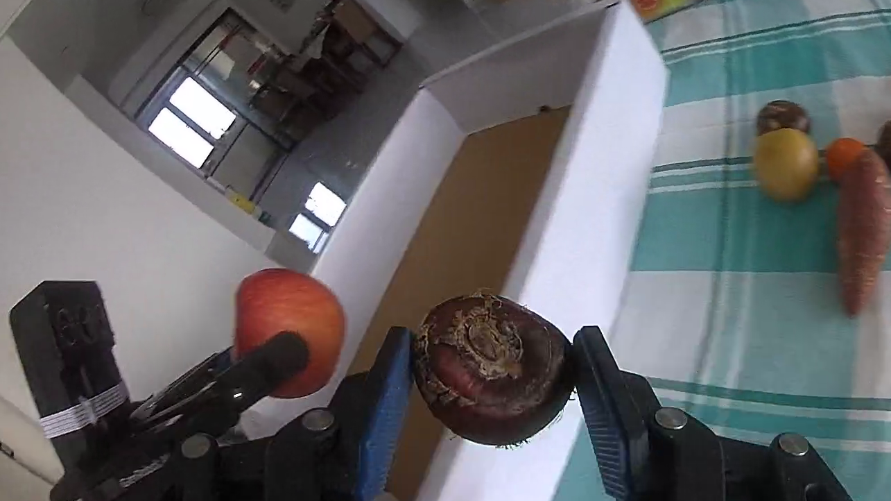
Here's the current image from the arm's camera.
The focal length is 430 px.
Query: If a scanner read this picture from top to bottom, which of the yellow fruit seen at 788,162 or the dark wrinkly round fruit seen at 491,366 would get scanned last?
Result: The dark wrinkly round fruit
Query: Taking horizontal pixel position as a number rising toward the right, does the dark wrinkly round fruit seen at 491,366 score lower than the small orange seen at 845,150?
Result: Yes
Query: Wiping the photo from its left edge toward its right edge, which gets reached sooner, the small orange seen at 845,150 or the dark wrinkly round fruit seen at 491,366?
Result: The dark wrinkly round fruit
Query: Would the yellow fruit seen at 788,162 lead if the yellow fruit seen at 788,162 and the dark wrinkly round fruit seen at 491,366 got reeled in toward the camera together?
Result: No
